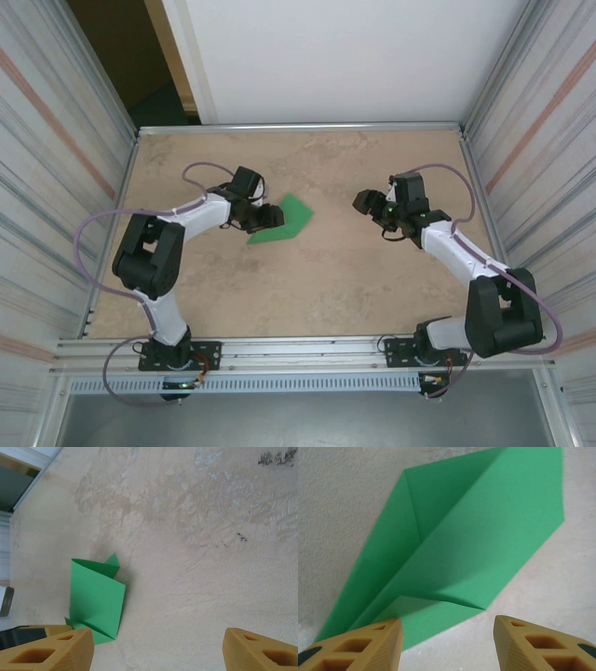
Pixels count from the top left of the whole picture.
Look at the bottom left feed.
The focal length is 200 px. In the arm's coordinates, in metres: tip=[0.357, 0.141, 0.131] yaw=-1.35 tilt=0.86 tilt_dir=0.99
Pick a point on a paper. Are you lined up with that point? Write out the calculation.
Paper: at (96, 597)
Where the gripper would land if lowered straight down: (239, 612)
Error right in the image: about -0.196 m
Error up in the image: about 0.008 m
Image right, in the arm's axes = (cos(yaw), sin(yaw)) = (cos(-1.35), sin(-1.35)) = (0.219, -0.976)
Image up, in the arm's axes = (-sin(yaw), cos(yaw)) = (0.976, 0.219)
Move = error right * image right + error up * image up = -0.196 * (0.219, -0.976) + 0.008 * (0.976, 0.219) = (-0.035, 0.193) m
Goal = tip + move = (0.357, 0.141) + (-0.035, 0.193) = (0.322, 0.334) m
Length of the move = sqrt((-0.035)^2 + 0.193^2) = 0.196 m
Lined up (within 0.02 m)? 0.196 >= 0.02, so no
